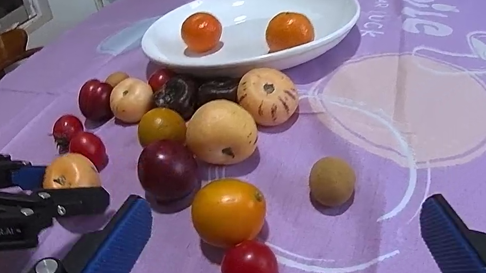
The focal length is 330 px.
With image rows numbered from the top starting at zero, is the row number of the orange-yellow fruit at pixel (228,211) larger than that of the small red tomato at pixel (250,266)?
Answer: no
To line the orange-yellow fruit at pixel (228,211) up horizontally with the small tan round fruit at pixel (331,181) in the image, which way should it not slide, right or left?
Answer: left
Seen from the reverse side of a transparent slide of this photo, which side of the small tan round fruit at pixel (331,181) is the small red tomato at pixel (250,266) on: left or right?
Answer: right
